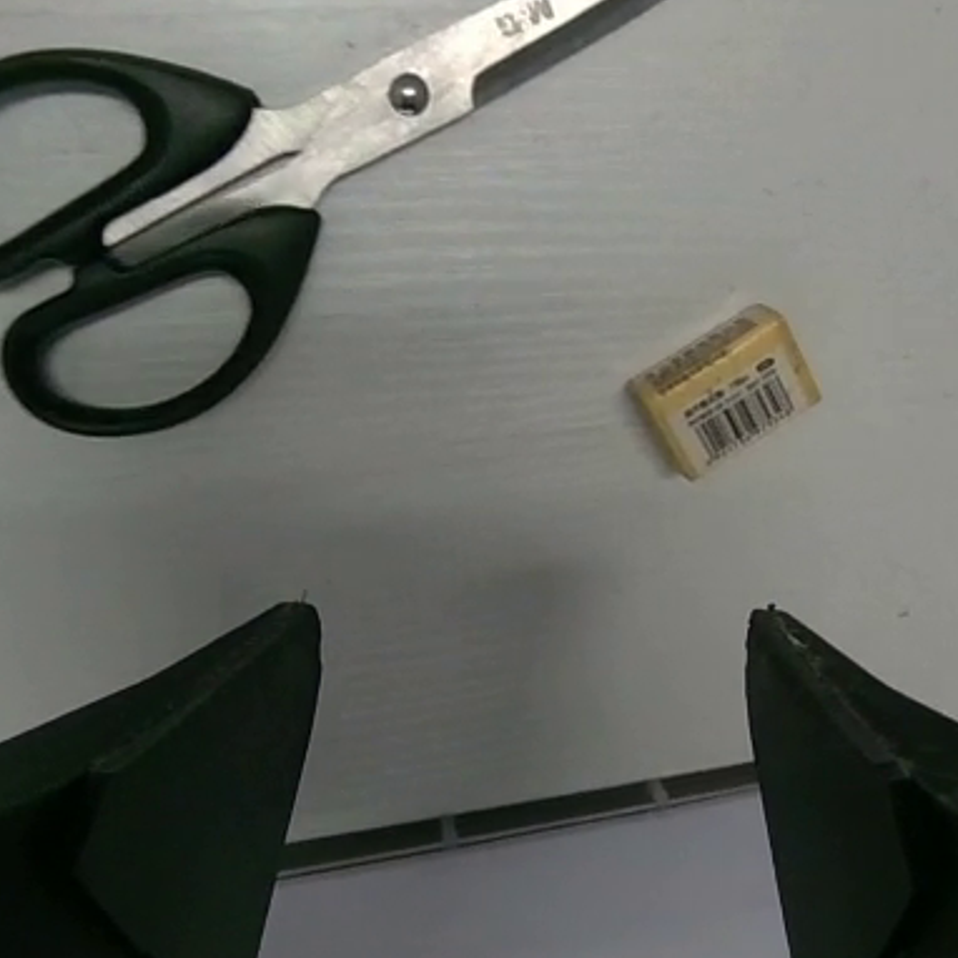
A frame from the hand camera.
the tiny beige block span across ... 33mm.
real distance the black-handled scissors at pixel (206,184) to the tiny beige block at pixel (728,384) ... 103mm.
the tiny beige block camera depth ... 196mm.
